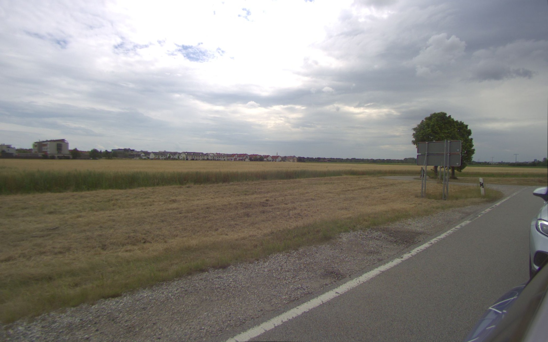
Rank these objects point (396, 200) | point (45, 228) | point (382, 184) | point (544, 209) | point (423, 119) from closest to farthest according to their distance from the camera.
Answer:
point (544, 209) < point (45, 228) < point (396, 200) < point (382, 184) < point (423, 119)

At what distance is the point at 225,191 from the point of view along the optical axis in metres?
14.8

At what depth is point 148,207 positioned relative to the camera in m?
10.0

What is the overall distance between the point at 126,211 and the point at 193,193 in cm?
436

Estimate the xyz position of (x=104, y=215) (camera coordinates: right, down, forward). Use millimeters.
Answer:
(-4880, 1349, 8327)

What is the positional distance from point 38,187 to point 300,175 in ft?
71.0

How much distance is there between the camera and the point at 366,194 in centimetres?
1526

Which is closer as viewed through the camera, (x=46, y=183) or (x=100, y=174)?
(x=46, y=183)

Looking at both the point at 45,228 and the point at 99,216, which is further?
the point at 99,216

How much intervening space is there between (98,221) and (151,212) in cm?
176

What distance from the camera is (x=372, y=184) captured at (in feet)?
70.7

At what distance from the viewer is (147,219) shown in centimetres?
788

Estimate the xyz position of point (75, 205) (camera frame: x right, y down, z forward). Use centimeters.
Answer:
(-669, 124, 974)

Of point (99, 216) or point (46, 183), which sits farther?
point (46, 183)

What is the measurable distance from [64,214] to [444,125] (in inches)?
1568

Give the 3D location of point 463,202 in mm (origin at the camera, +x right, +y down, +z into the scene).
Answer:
(7906, 1365, 11583)

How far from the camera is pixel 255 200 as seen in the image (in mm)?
11821

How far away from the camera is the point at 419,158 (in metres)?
15.6

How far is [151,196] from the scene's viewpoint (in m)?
12.5

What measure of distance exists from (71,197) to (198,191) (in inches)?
210

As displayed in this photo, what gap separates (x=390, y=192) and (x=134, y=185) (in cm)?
1488

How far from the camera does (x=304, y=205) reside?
10478 mm

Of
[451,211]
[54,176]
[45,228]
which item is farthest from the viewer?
[54,176]
